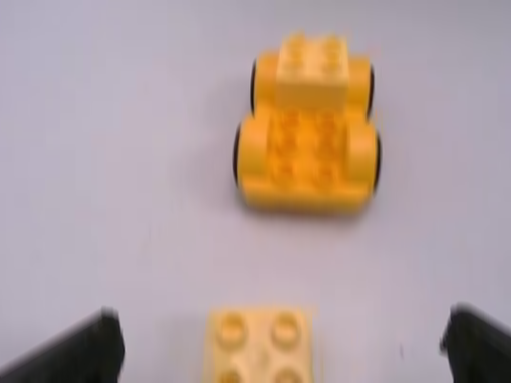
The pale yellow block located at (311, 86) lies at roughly 0.163 meters from the camera.
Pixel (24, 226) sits 0.170 meters from the camera.
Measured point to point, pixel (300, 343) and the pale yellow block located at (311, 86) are 0.106 meters apart.
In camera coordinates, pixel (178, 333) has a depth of 0.137 meters.
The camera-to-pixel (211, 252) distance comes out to 0.157 meters.
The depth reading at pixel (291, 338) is 0.115 meters.
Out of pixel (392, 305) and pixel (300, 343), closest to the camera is pixel (300, 343).
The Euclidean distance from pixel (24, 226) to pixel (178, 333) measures 0.088 meters.
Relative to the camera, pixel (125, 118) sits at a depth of 0.210 meters.
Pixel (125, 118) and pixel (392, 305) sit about 0.165 meters from each other.
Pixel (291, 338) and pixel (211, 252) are 0.055 meters apart.
